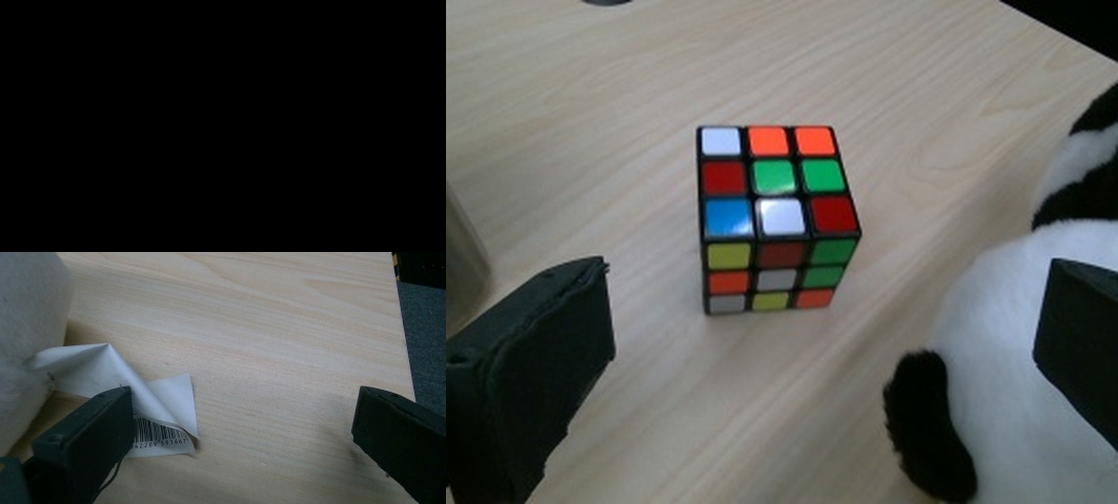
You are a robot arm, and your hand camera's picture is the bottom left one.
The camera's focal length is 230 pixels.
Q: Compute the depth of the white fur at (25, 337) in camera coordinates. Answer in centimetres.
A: about 7 cm
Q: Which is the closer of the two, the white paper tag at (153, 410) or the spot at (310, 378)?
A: the white paper tag at (153, 410)
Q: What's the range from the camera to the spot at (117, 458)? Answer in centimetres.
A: about 7 cm
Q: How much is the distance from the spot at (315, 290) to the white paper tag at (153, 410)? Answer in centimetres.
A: about 13 cm
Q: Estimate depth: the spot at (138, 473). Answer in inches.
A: about 4 in
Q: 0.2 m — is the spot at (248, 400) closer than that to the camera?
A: yes
